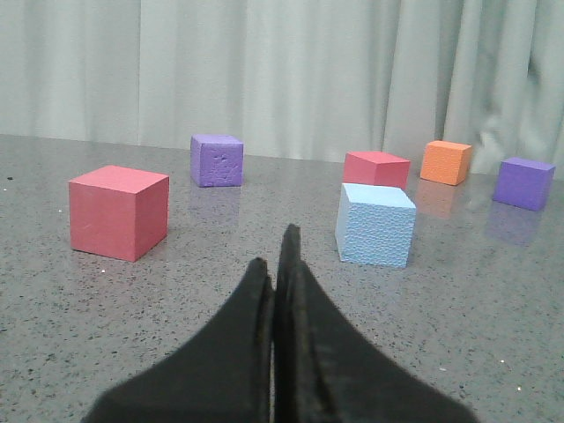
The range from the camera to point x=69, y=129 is 76.9 cm.
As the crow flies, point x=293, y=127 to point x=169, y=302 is 52.3 cm.
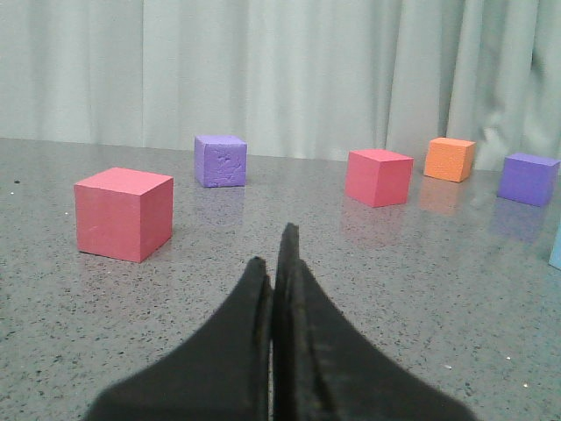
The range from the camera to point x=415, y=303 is 33.4 cm.
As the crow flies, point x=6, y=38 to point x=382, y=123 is 66.4 cm.
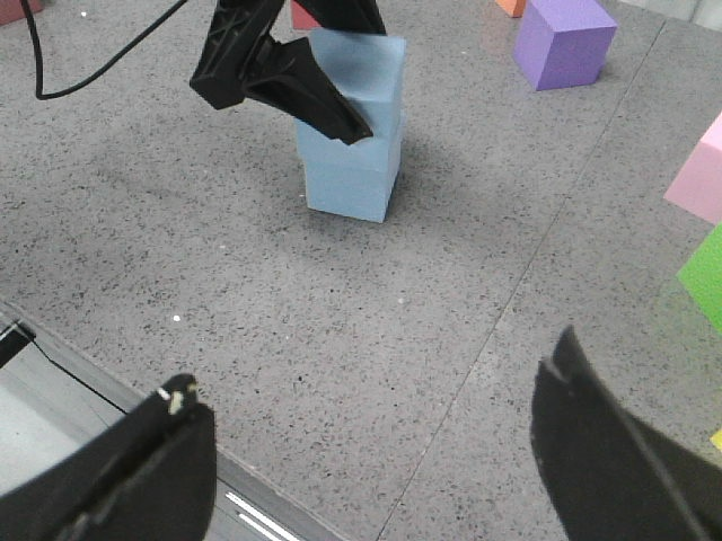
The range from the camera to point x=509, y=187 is 44.6 cm.
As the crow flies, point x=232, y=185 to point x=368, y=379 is 19.3 cm.
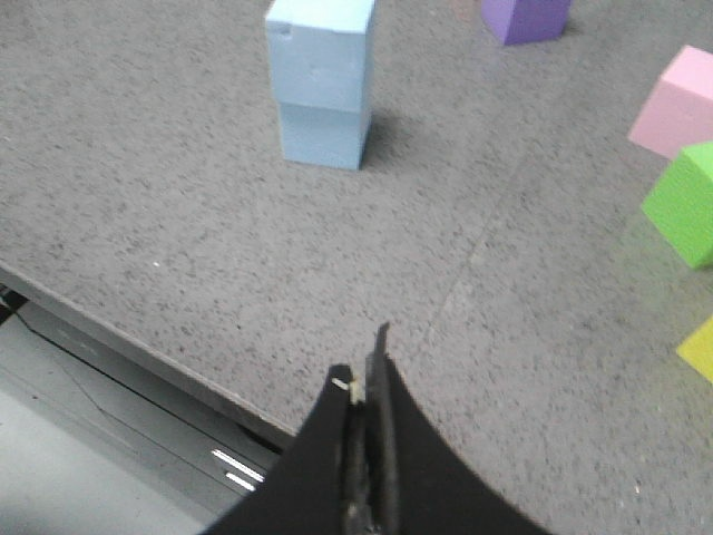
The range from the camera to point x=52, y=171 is 41.1 cm.
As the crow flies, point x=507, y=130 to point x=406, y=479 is 42.3 cm.
